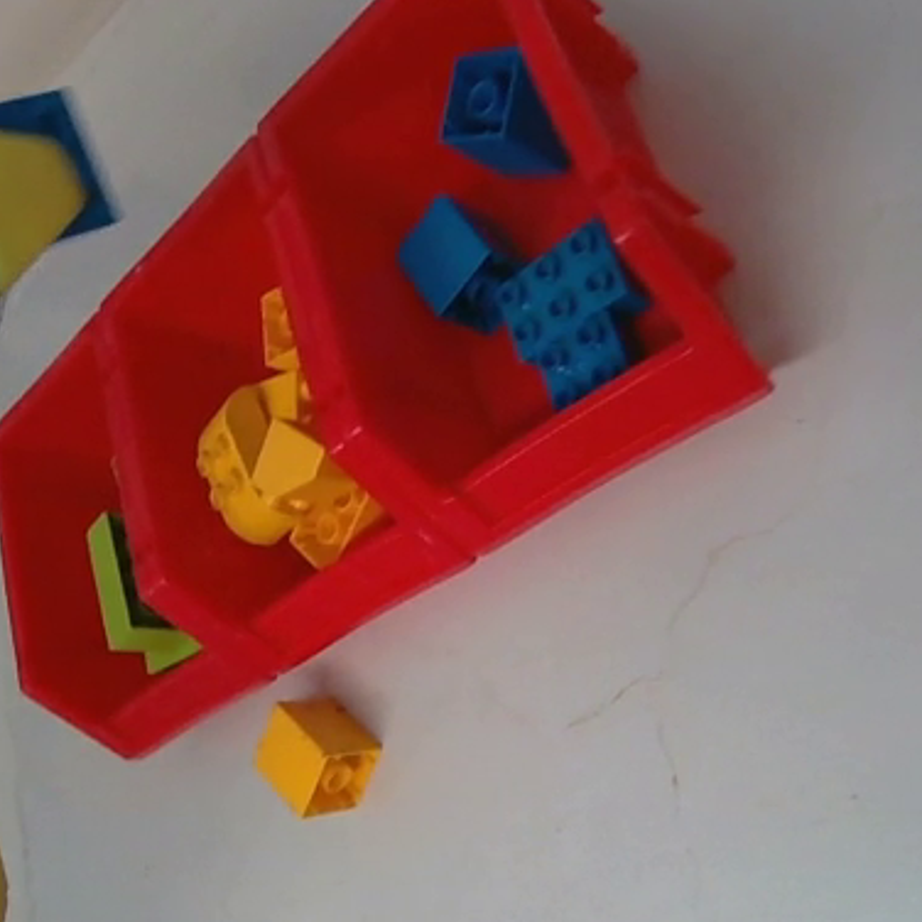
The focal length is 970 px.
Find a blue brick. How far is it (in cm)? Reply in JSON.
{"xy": [499, 123], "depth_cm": 34.4}
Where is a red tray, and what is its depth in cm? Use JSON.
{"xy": [432, 413], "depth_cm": 34.6}
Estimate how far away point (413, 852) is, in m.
0.39
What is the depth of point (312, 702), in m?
0.42
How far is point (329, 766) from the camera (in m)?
0.39
